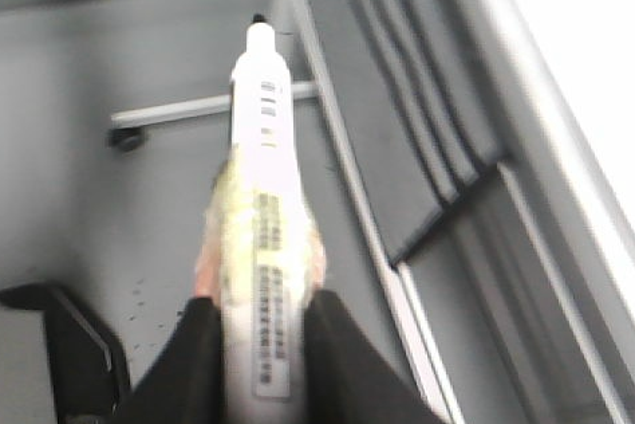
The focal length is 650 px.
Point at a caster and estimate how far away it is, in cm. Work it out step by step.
Position in the image: (125, 140)
Edge pixels: (107, 140), (144, 140)
Apparent span = 144 − 107 = 37 px
Actual span ≈ 6.5 cm
Depth = focal length × actual span ÷ apparent span = 650 × 6.5 ÷ 37 = 114.2 cm
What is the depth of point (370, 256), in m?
1.161
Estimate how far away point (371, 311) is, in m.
1.119
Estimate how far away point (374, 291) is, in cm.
113.4
